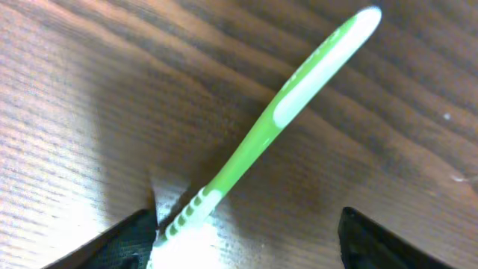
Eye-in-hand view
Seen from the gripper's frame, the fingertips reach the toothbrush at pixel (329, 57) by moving three centimetres right, six centimetres up and one centimetre forward.
